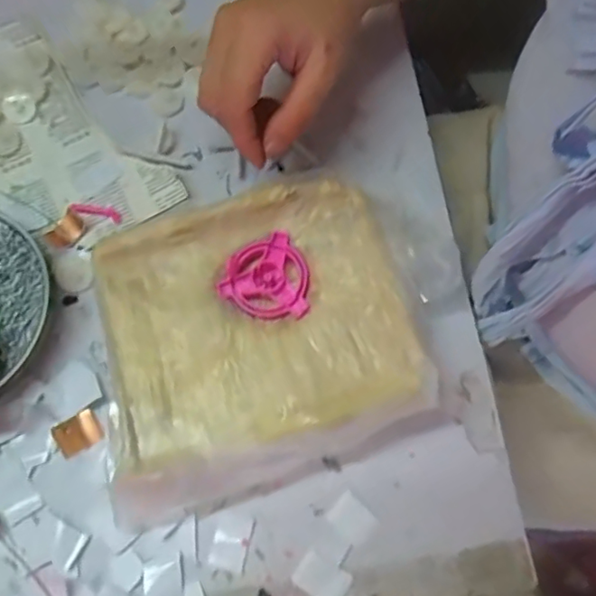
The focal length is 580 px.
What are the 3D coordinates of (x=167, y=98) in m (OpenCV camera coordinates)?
(-0.097, -0.147, 0.432)

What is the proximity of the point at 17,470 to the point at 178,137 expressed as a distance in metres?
0.242

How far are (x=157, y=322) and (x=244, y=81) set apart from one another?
14.8 cm

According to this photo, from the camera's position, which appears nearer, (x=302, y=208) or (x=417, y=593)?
(x=417, y=593)

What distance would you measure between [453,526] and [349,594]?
7.0 centimetres

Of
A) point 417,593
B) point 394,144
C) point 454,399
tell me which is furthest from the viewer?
point 394,144

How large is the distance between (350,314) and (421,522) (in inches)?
4.96

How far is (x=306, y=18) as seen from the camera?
32.5 centimetres

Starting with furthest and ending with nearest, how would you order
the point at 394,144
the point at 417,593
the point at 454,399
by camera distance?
the point at 394,144 → the point at 454,399 → the point at 417,593

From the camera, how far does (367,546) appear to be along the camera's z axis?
1.083 feet

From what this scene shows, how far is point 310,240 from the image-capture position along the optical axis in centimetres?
36.8

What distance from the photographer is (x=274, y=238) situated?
1.206 feet

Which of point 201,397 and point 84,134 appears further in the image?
point 84,134

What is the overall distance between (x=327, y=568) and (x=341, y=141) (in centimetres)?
27.9

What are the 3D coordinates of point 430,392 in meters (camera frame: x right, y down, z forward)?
(0.074, 0.053, 0.328)

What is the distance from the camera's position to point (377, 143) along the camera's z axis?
1.370ft

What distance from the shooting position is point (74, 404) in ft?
1.167

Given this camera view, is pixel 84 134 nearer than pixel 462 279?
No

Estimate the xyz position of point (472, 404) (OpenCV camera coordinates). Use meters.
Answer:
(0.107, 0.065, 0.359)

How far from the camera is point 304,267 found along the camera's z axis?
0.365m

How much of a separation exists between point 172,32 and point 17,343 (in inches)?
10.25

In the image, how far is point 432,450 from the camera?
352mm

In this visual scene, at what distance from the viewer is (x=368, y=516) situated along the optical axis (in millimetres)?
335
